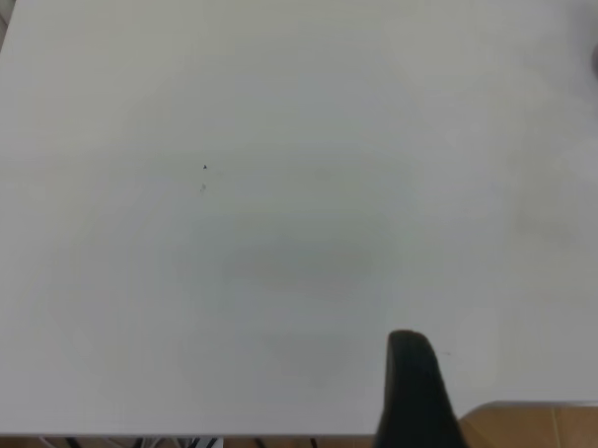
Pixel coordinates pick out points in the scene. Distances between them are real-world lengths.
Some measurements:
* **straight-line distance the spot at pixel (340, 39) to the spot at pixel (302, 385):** 35.3 cm
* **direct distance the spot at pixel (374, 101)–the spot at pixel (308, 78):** 7.0 cm
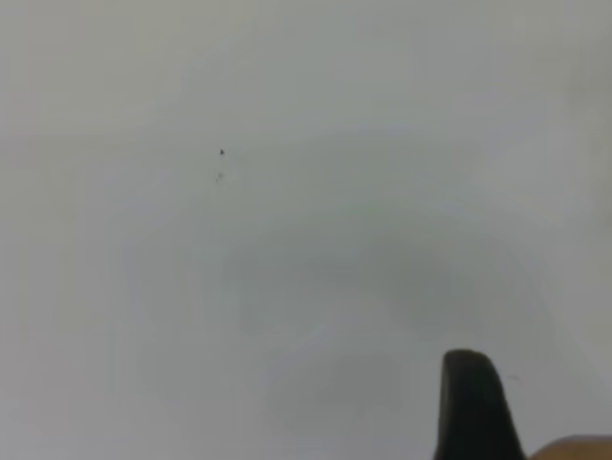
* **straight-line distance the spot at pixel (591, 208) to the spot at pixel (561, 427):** 16.2 cm
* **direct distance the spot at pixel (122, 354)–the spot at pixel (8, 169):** 17.8 cm
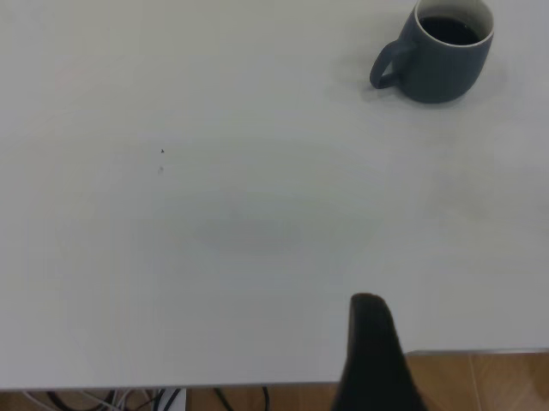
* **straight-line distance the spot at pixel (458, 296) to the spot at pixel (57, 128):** 44.4 cm
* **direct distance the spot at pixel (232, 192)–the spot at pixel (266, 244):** 6.7 cm
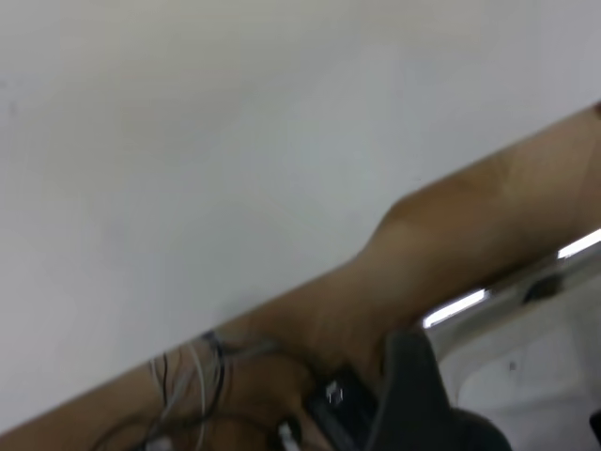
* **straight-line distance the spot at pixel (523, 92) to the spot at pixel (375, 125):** 11.6 cm
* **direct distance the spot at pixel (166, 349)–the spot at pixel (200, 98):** 19.7 cm
